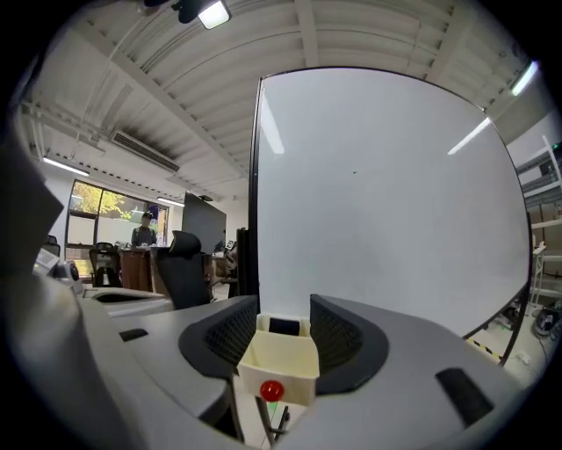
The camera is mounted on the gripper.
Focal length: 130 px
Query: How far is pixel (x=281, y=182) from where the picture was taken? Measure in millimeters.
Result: 251 millimeters
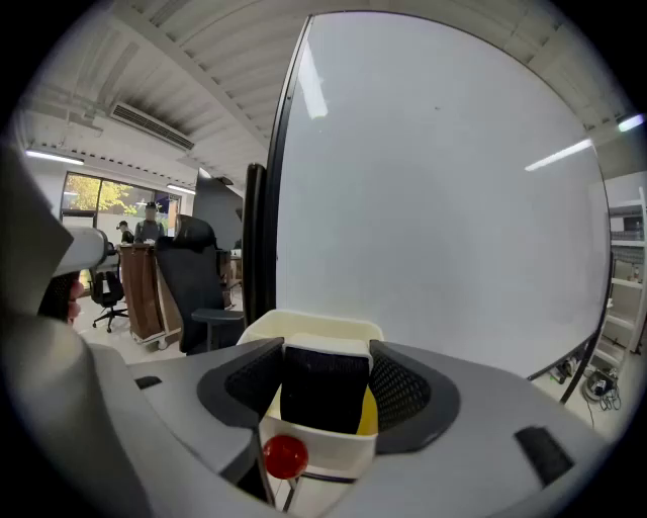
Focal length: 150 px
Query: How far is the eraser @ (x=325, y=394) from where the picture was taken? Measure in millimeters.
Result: 81 millimeters
